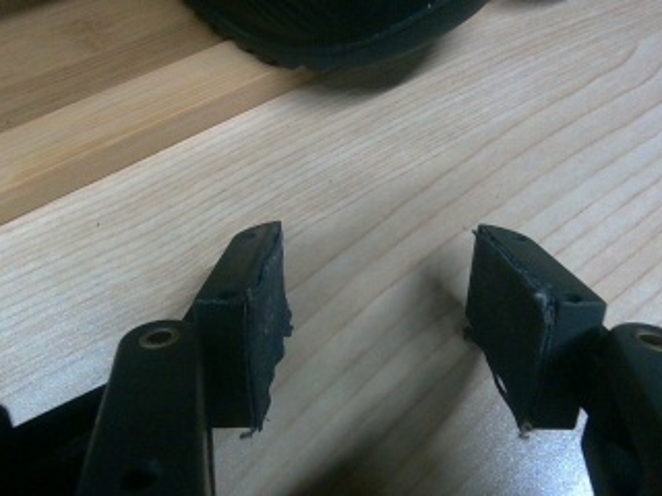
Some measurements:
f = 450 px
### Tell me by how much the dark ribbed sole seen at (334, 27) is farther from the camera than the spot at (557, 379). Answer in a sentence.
With the spot at (557, 379) set to zero depth, the dark ribbed sole seen at (334, 27) sits at 0.046 m.

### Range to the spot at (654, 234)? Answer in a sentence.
From the look of it, the spot at (654, 234) is 0.120 m from the camera.

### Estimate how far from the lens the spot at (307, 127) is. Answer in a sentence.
The camera sees the spot at (307, 127) at a depth of 0.137 m.

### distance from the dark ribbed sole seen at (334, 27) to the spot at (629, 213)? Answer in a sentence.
The vector from the dark ribbed sole seen at (334, 27) to the spot at (629, 213) has a length of 0.095 m.

